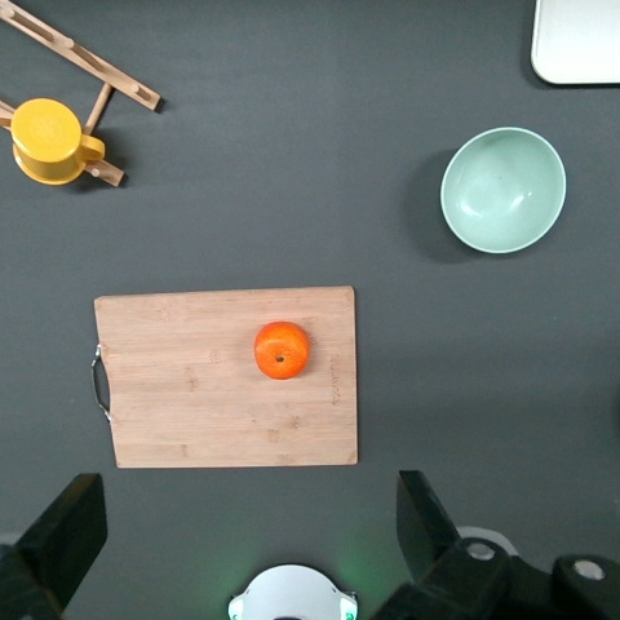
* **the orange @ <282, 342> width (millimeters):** 63
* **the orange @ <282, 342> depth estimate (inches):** 22.8
